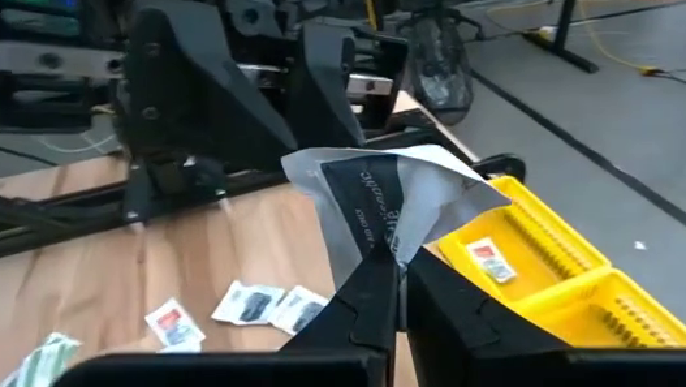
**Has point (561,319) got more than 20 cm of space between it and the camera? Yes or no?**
yes

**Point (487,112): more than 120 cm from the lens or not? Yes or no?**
yes

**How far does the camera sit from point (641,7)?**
371 cm

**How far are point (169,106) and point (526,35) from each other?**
376 cm

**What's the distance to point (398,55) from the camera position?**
23 cm

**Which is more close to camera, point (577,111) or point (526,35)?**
point (577,111)

